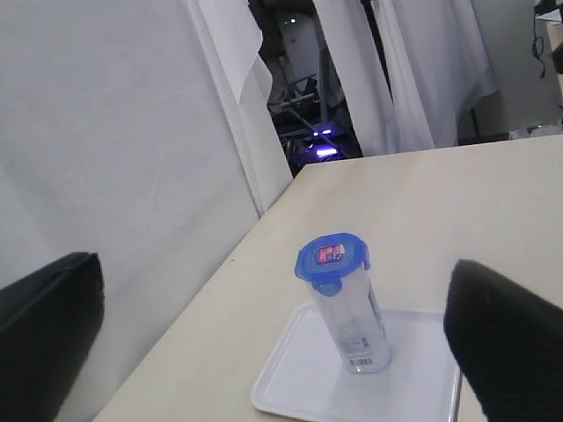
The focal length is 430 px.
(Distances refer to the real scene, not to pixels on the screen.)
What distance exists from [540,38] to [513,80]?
0.771ft

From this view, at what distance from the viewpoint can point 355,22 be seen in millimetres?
1029

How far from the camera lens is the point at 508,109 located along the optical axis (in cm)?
230.1

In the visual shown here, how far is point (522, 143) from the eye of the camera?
36.62 inches

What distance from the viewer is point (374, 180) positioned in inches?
40.49

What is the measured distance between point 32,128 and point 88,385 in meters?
0.404

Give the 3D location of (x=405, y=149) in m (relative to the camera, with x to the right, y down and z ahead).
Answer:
(0.341, -0.112, 1.183)

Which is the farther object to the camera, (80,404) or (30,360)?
(80,404)

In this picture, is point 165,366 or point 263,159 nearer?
point 165,366

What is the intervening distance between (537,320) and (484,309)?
0.015 m

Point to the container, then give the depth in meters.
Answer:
(354, 326), 0.523 meters

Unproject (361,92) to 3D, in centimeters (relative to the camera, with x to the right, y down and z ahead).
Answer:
(20.2, -24.5, 108.2)

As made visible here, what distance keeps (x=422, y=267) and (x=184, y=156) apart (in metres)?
0.500

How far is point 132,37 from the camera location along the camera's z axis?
792 mm

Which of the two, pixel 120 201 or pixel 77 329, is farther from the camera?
pixel 120 201

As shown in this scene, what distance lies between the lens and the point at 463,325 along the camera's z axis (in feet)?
0.330

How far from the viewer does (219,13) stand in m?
0.915

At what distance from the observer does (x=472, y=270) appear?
9.8 centimetres
